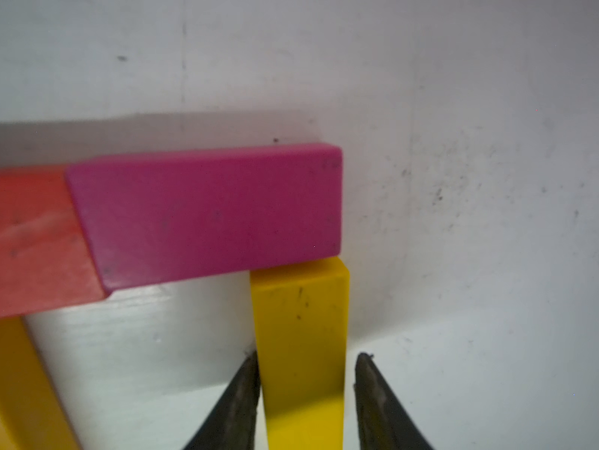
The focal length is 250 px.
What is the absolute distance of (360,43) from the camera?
2.35 inches

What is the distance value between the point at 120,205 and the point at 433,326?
0.367 ft

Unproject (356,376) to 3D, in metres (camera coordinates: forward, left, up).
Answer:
(0.092, -0.021, -0.051)

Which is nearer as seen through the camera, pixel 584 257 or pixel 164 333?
pixel 164 333

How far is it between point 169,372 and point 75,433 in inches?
1.30

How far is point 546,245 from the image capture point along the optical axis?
4.08 inches

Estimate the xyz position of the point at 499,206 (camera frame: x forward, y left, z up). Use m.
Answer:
(0.089, -0.071, 0.006)

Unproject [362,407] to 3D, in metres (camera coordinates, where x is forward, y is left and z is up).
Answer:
(0.085, -0.021, -0.057)

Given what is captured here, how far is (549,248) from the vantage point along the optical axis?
0.105 meters

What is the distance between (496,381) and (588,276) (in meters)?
0.064

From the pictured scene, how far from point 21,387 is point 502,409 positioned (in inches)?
8.35

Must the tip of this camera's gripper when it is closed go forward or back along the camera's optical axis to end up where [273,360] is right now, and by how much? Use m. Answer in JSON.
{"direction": "back", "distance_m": 0.029}

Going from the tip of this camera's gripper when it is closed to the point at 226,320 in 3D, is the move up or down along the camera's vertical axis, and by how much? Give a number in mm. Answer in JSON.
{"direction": "up", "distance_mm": 24}

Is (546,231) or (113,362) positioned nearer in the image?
(113,362)

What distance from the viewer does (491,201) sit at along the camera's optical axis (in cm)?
8.7

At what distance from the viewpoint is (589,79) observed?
0.265 feet

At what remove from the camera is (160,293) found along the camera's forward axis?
0.223 feet

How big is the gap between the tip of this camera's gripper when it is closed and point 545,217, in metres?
0.109

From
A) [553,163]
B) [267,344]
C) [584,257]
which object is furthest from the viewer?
[584,257]

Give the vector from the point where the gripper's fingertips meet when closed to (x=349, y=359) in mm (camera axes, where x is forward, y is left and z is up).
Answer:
(1, -19, 3)

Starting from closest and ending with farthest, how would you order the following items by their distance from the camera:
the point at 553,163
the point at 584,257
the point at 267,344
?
the point at 267,344 < the point at 553,163 < the point at 584,257

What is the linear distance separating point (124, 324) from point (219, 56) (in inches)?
2.68

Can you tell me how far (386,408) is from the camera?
6.8 centimetres

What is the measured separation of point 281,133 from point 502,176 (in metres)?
0.077

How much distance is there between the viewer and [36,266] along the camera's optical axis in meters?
0.045

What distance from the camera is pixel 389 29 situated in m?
0.060

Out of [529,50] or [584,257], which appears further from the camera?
[584,257]
